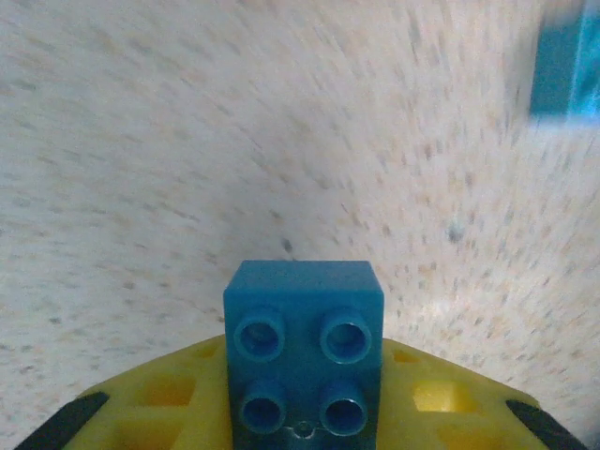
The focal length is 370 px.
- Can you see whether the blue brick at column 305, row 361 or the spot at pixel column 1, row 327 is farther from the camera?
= spot at pixel column 1, row 327
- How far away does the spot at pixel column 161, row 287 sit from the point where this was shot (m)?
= 0.143
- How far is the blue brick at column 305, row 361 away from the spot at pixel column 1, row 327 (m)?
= 0.145
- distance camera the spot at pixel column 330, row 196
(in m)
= 0.134
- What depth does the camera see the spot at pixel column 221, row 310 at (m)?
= 0.146
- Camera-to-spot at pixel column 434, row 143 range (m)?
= 0.130
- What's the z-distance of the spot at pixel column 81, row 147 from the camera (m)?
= 0.129
